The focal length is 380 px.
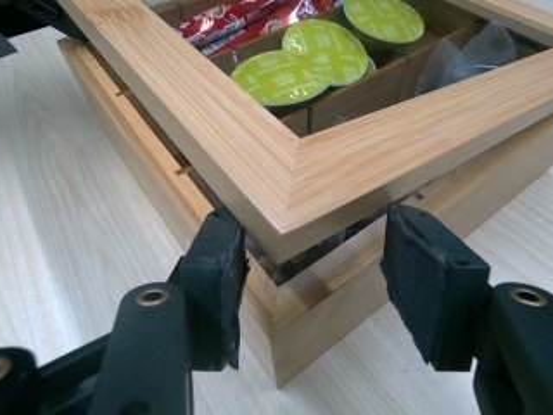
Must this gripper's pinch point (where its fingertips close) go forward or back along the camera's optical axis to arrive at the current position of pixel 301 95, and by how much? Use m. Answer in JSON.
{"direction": "forward", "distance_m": 0.064}

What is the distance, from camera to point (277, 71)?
191mm

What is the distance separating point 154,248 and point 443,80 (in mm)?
187

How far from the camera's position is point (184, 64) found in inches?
5.48

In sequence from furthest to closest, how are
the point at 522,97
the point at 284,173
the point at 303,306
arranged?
the point at 522,97, the point at 303,306, the point at 284,173

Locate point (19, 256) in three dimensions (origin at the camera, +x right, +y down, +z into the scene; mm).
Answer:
(-152, 29, 224)

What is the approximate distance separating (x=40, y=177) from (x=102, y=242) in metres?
0.081

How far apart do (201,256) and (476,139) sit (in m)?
0.090

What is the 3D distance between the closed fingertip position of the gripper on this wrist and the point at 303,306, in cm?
2.6

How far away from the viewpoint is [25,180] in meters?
0.262

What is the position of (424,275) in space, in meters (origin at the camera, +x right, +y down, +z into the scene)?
(0.031, 0.014, 0.077)

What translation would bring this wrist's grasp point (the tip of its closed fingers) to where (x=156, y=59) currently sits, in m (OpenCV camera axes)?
(-0.056, -0.062, 0.029)

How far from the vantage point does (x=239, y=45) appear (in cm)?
22.0

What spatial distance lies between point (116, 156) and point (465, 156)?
0.235 metres

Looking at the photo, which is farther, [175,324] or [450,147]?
[450,147]

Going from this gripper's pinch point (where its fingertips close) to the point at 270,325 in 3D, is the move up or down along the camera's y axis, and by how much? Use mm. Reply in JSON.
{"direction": "down", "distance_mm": 31}

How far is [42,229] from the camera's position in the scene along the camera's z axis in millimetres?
236

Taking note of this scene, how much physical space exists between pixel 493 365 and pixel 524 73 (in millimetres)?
146

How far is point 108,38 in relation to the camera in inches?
6.06

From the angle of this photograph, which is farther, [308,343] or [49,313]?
[49,313]

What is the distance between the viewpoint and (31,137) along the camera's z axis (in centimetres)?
29.0

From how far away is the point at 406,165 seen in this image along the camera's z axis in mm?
95

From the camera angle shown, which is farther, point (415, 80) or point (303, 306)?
point (415, 80)

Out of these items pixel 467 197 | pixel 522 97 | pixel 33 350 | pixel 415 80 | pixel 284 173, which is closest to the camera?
pixel 284 173

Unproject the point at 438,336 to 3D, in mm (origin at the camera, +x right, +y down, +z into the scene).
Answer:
(32, 25, 73)

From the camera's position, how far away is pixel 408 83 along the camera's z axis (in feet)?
0.713

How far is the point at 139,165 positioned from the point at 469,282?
0.168 metres
